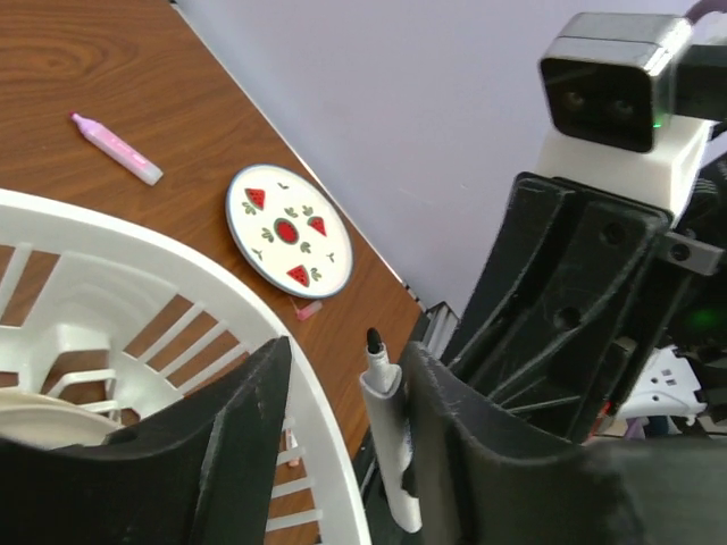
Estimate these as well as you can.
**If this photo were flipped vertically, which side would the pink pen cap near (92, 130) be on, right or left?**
left

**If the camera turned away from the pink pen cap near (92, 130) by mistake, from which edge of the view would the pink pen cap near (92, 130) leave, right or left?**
left

